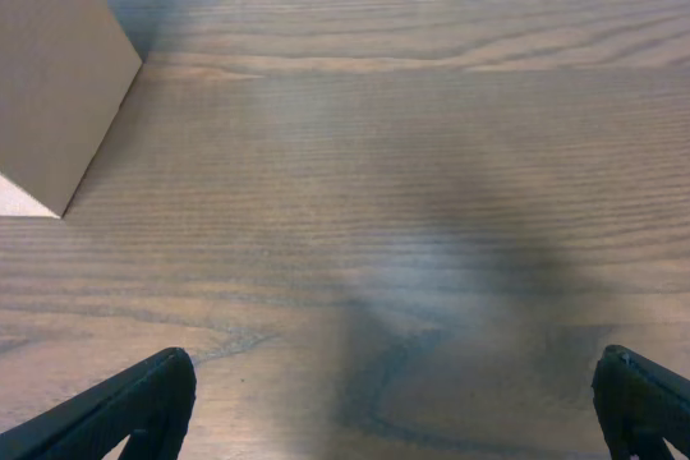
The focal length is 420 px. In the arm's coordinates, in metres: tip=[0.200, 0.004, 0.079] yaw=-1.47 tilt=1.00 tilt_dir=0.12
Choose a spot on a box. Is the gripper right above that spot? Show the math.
Box: pixel (63, 61)
Where the gripper would land: (395, 429)
Offset right in the image ≈ -0.179 m
Offset up in the image ≈ 0.172 m
Image right, in the arm's axes = (cos(yaw), sin(yaw)) = (cos(-1.47), sin(-1.47)) = (0.101, -0.995)
Image up, in the arm's axes = (-sin(yaw), cos(yaw)) = (0.995, 0.101)
Move = offset right × image right + offset up × image up = -0.179 × (0.101, -0.995) + 0.172 × (0.995, 0.101) = (0.153, 0.195) m
New position = tip + move = (0.200, 0.004) + (0.153, 0.195) = (0.353, 0.199) m
Distance to move = √(0.153² + 0.195²) = 0.248 m
Lined up (within 0.02 m)? 0.248 ≥ 0.02, so no
